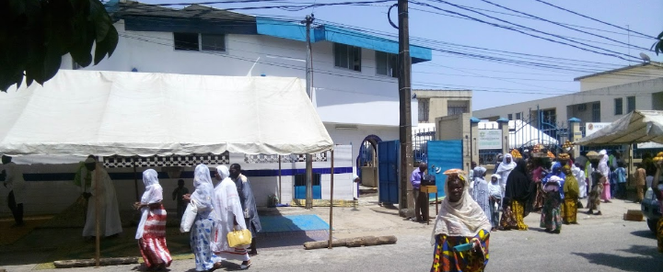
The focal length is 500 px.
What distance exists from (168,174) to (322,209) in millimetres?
4377

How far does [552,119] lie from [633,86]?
762 centimetres

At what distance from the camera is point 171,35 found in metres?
16.7

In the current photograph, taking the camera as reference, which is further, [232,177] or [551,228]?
[551,228]

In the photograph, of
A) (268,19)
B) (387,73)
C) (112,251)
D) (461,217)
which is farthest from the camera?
(387,73)

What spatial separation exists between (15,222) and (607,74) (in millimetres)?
37728

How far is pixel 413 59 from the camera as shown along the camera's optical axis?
21.3m

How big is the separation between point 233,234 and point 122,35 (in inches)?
434

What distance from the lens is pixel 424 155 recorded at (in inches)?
660

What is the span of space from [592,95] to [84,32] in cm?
3253

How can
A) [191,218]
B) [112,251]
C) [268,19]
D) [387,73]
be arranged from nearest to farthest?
[191,218]
[112,251]
[268,19]
[387,73]

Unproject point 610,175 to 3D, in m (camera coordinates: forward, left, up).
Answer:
(16.92, -9.42, -1.32)

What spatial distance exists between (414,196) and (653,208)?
5.09 metres

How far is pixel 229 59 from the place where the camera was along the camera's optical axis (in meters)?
17.3

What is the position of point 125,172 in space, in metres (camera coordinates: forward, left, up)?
(13.57, 5.58, -0.99)

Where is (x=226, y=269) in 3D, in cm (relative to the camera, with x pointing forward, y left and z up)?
(781, 163, -209)

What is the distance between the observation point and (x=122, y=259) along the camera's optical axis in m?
8.19

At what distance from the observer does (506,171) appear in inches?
505

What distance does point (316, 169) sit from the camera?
49.9 feet

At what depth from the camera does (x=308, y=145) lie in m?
9.16

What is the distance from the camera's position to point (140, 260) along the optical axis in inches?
334

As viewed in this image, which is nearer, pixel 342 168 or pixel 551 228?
pixel 551 228

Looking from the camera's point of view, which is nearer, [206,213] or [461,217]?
[461,217]
